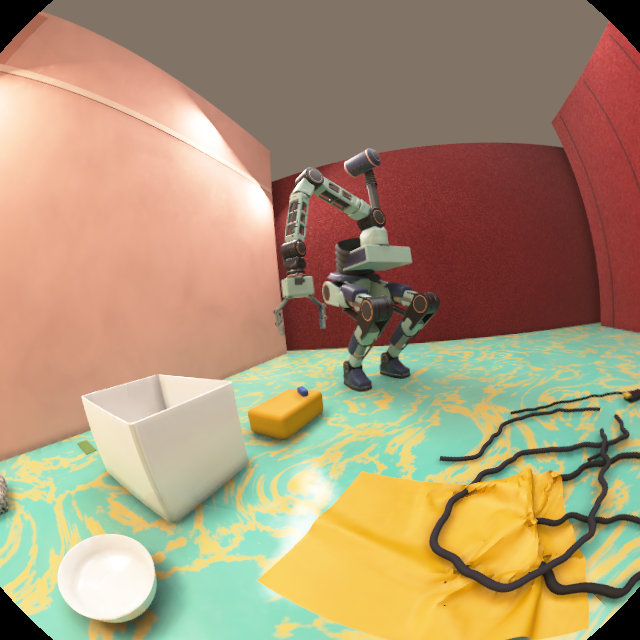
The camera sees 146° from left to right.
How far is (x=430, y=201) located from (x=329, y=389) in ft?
6.175

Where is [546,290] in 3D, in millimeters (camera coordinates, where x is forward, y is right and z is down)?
(1631, 2079, -271)

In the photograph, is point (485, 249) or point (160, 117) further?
point (485, 249)

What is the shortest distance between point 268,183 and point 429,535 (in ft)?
9.182

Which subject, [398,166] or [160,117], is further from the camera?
[398,166]

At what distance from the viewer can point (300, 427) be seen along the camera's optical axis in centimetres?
77.6

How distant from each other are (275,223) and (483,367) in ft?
7.657

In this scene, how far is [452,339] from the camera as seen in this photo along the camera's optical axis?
200.9 centimetres

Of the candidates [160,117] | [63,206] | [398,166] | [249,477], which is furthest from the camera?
[398,166]

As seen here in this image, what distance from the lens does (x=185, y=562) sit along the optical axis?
23.7 centimetres

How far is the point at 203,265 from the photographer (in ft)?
4.870

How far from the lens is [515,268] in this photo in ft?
5.705

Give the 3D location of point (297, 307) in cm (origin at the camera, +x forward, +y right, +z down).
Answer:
(251.1, -22.6, -12.5)

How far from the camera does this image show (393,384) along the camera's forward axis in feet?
3.743

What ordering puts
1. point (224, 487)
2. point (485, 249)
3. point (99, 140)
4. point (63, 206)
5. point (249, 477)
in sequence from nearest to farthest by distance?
point (224, 487) < point (249, 477) < point (63, 206) < point (99, 140) < point (485, 249)

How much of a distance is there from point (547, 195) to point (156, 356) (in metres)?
3.389

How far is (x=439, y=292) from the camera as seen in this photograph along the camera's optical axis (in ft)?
6.634

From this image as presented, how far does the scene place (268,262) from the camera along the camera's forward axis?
2.253 m

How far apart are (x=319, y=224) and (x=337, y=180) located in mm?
504

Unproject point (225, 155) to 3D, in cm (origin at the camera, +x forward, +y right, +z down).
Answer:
(166.4, -78.1, -135.9)

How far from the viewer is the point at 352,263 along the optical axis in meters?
1.136

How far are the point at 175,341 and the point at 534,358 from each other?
203.3 centimetres
